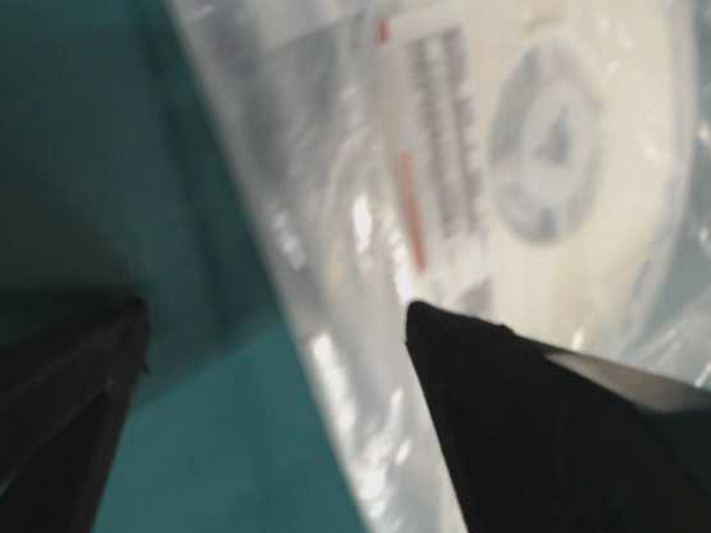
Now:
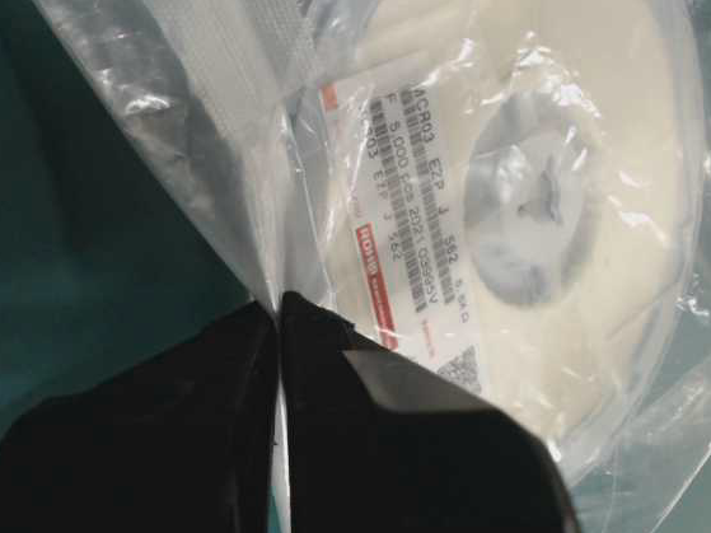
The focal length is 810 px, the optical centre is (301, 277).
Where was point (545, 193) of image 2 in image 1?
[558, 141]
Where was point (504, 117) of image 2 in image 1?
[526, 67]
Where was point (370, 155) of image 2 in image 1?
[414, 88]
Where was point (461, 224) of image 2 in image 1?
[485, 162]
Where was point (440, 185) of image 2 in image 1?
[470, 123]
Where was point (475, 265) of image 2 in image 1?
[496, 201]
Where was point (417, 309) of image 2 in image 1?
[445, 238]
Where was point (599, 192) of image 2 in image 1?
[605, 145]
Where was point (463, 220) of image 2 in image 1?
[488, 159]
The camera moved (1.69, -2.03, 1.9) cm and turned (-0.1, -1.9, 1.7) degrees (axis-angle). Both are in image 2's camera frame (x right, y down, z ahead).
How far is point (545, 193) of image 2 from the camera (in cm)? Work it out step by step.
Match in image 1: (558, 141)
Lens distortion: small
Without the rotation = (558, 141) rotated by (0.1, 1.9, -1.7) degrees = (584, 130)
Disparity in y = 130 - 193 = -63 px
Pixels from centre = 130 - 277 = -147 px
Depth = (focal length * move down - pixels from centre * move ahead) / disparity = (810 * (-2.03) - (-147) * 1.9) / (-63) = (-1644.3 - (-279.3)) / (-63) = -1365 / (-63) = 21.7 cm
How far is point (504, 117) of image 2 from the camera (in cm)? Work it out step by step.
Match in image 1: (526, 67)
Lens distortion: small
Without the rotation = (526, 67) rotated by (0.1, 1.9, -1.7) degrees = (549, 56)
Disparity in y = 56 - 117 = -61 px
Pixels from centre = 56 - 277 = -221 px
Depth = (focal length * move down - pixels from centre * move ahead) / disparity = (810 * (-2.03) - (-221) * 1.9) / (-61) = (-1644.3 - (-419.9)) / (-61) = -1224.4 / (-61) = 20.1 cm
